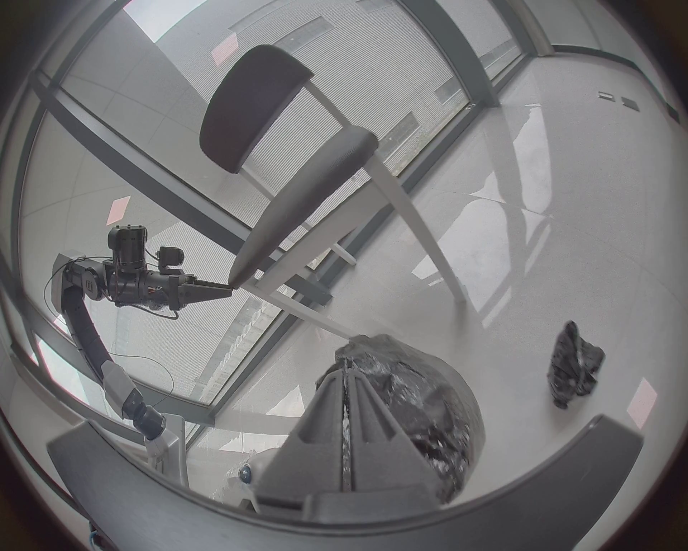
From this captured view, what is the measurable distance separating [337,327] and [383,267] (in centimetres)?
30.0

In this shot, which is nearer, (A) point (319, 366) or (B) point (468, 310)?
(B) point (468, 310)

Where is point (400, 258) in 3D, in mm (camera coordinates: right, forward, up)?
(205, 646, 65)

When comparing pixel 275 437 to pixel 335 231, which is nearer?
pixel 335 231

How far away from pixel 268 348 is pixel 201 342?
15.80 inches

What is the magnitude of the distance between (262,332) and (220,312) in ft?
0.83

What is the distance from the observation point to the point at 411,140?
0.75 metres

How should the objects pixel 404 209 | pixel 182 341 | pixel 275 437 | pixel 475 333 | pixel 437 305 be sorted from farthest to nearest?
pixel 182 341, pixel 275 437, pixel 437 305, pixel 475 333, pixel 404 209

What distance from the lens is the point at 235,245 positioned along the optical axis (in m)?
0.56

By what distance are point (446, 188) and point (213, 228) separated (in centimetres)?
86.9

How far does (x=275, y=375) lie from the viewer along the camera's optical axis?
80.4 centimetres

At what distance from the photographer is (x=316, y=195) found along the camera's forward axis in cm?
19.9

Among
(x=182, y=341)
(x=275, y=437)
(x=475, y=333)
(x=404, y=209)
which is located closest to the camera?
(x=404, y=209)

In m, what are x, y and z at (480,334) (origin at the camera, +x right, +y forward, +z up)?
(0.307, 0.346, -0.129)

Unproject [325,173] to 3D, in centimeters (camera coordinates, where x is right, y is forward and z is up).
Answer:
(-2.0, 18.3, 11.0)

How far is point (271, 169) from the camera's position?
56.6 centimetres

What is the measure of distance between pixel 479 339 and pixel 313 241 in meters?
0.40

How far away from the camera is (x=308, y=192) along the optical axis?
0.20m

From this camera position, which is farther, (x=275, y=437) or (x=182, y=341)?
(x=182, y=341)

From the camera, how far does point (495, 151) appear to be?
0.53 m

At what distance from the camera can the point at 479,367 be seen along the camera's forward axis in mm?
317

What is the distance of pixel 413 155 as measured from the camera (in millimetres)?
789

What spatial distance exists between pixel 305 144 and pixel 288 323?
2.567 feet
